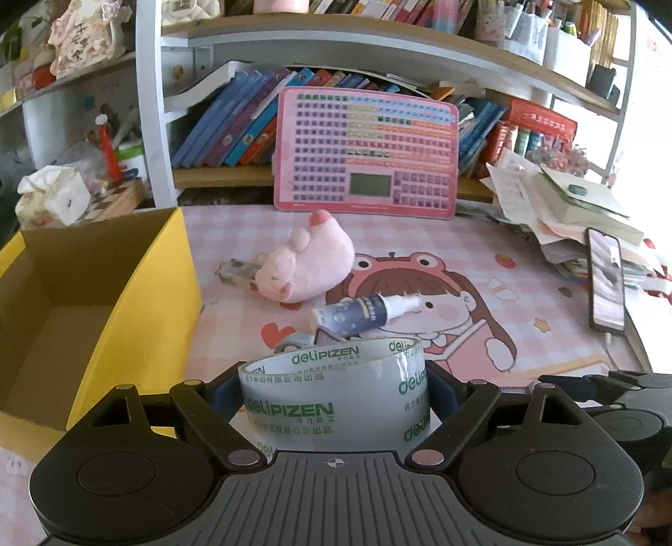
> Compared with the pink plush pig, is the pink keyboard toy the object that calls for a wider grip from the robot hand?
A. no B. yes
B
> Sliding the open yellow cardboard box at pixel 139,311 straight sideways out of the frame, which way is the longer trip, left or right?
A. left B. right
B
> If a depth image from this camera shows near things brighter, would the pink keyboard toy appear brighter than the pink plush pig?
A. yes B. no
B
> Suppose one were moved onto the camera's line of sight to the other, both keeping their distances. Which of the pink keyboard toy or the pink plush pig would do the blocking?
A. the pink plush pig B. the pink keyboard toy
A
> With only a small cloth at hand, which would be harder to cover completely, the pink plush pig or the pink keyboard toy?
A. the pink keyboard toy B. the pink plush pig
A
